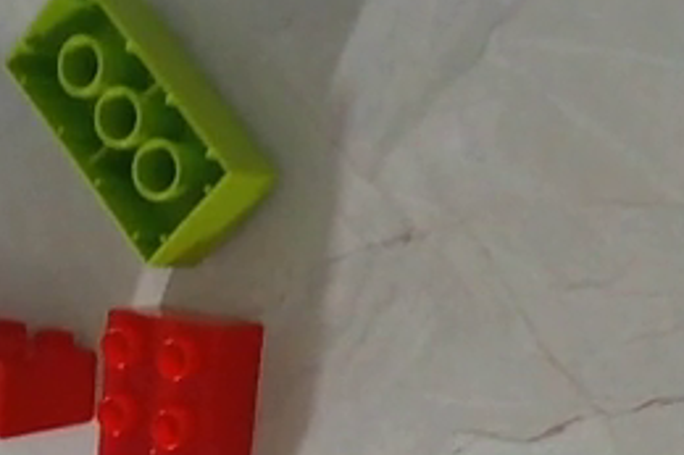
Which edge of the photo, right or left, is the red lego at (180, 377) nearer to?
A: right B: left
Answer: B
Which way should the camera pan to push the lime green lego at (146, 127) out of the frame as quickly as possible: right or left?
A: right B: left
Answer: A
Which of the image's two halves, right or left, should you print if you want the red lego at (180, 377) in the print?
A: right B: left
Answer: B
